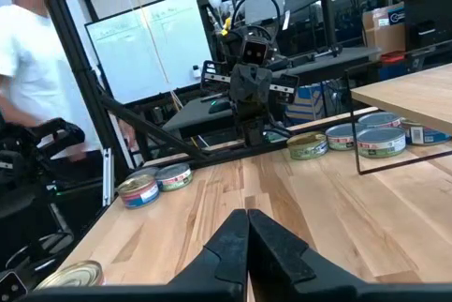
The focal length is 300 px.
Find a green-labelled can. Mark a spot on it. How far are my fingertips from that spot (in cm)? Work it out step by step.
Where the fingertips would meet: at (250, 220), depth ≈ 10.9 cm
Green-labelled can: at (307, 144), depth ≈ 64.2 cm
Forward = object depth - fingertip depth = 64.2 - 10.9 = 53.3 cm
Right of the fingertips ≈ 17.3 cm
Down from the fingertips ≈ -6.9 cm
Total distance = √(forward² + right² + down²) = √(53.3² + 17.3² + (-6.9)²) = 56.5 cm
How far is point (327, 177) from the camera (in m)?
0.541
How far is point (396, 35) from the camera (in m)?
2.156
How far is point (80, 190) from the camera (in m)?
0.833
